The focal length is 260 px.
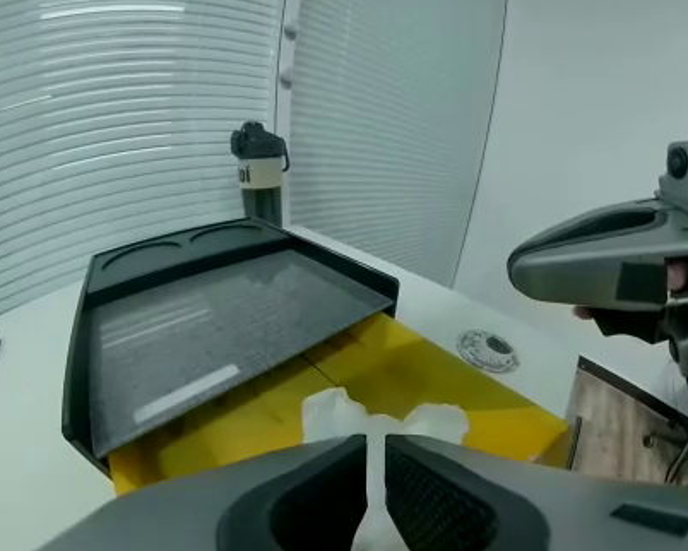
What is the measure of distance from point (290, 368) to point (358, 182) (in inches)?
24.93

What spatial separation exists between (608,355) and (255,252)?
1651mm

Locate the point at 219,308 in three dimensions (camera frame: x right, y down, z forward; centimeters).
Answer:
(-8.8, 2.2, 17.6)

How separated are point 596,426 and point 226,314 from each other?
1482 mm

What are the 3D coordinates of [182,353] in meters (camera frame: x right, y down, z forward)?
(-0.094, 0.042, 0.135)

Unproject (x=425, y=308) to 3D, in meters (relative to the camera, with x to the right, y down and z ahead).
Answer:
(0.098, 0.039, 0.298)

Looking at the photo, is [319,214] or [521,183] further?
[521,183]

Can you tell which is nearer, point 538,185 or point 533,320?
point 538,185

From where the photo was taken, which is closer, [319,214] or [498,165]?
[319,214]

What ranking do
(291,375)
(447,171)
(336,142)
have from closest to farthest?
(291,375), (336,142), (447,171)

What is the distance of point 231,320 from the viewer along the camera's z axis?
165mm

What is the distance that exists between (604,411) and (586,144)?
1.293m

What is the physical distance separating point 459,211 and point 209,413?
128.6 centimetres

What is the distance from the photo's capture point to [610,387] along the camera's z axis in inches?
35.24

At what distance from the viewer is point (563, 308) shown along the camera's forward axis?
3.417ft

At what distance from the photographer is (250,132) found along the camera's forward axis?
409mm

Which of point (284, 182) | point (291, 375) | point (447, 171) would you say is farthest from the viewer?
point (447, 171)

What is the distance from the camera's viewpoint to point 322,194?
2.164 feet

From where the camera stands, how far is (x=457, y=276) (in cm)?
143.0

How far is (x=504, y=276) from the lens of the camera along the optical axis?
1.239m

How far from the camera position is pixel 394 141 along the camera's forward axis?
0.747 meters

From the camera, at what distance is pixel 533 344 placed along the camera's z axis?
0.761ft

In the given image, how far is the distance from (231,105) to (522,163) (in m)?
1.238
